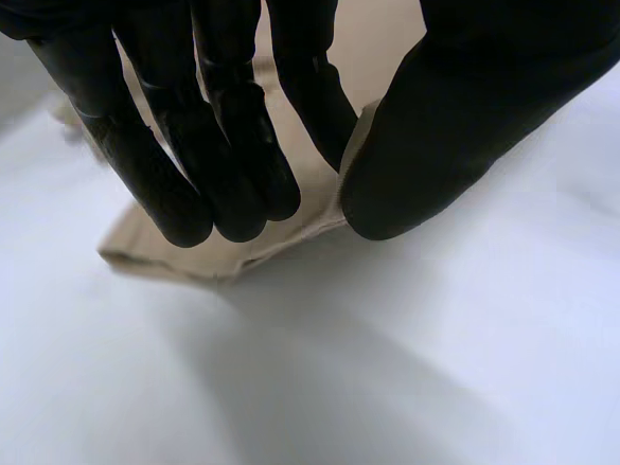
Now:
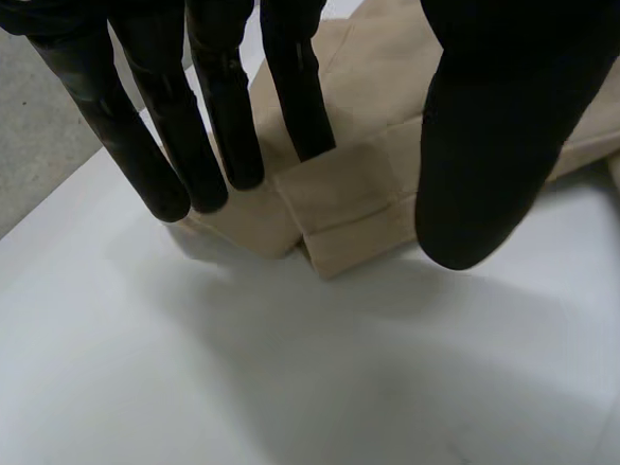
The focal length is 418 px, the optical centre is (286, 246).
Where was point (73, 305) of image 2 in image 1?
[62, 186]
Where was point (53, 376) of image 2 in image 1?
[50, 222]
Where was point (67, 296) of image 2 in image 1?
[57, 180]
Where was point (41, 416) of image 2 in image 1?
[44, 241]
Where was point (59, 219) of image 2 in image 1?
[48, 127]
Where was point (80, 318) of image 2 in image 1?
[67, 193]
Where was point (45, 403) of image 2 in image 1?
[46, 235]
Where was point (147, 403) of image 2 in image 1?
[107, 234]
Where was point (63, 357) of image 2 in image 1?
[56, 213]
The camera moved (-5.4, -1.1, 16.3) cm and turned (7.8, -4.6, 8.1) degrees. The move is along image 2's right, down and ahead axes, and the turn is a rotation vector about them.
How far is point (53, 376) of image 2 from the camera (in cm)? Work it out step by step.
In image 1: (50, 222)
Lens distortion: small
Without the rotation = (50, 222) rotated by (-7.8, 4.6, -8.1) degrees = (94, 309)
Parallax in y = 309 - 376 = -67 px
Pixels from centre = 309 - 246 = 63 px
Depth = (focal length · move down - pixels from centre · move ahead) / parallax = (418 · (-1.1) - 63 · 16.3) / (-67) = (-459.8 - 1026.9) / (-67) = -1486.7 / (-67) = 22.2 cm
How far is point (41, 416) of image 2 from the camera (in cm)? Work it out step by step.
In image 1: (44, 241)
Lens distortion: small
Without the rotation = (44, 241) rotated by (-7.8, 4.6, -8.1) degrees = (90, 328)
Parallax in y = 328 - 416 = -88 px
Pixels from centre = 328 - 246 = 82 px
Depth = (focal length · move down - pixels from centre · move ahead) / parallax = (418 · (-1.1) - 82 · 16.3) / (-88) = (-459.8 - 1336.6) / (-88) = -1796.4 / (-88) = 20.4 cm
